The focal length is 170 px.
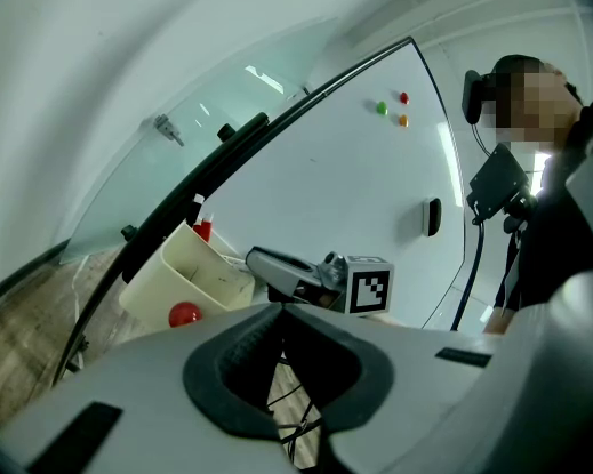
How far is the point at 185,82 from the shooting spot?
19.42 inches

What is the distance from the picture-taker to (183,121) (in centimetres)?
65.4

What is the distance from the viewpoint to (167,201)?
0.601ft

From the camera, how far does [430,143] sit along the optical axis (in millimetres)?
374

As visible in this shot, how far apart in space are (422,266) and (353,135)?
0.497 metres

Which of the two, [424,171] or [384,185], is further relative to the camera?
[424,171]

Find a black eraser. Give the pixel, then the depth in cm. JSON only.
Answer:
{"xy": [432, 217], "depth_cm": 41.6}

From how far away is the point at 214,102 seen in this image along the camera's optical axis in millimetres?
715

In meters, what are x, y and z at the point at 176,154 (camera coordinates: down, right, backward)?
(-0.461, -0.686, -0.784)

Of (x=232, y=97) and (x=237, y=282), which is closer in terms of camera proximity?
(x=237, y=282)

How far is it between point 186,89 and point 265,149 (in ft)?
2.529

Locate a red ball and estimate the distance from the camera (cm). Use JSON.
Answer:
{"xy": [183, 315], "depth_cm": 13.2}

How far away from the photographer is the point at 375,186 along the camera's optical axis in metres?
0.327

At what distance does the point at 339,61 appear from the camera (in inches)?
50.90

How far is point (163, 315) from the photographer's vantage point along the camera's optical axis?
5.30 inches

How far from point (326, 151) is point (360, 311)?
240 mm

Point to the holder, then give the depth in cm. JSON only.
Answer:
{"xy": [193, 274], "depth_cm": 18.7}

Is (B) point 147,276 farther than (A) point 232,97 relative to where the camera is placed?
No

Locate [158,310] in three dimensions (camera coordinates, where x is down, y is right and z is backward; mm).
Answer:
(74, -129, -131)

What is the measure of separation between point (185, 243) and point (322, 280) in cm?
17.1
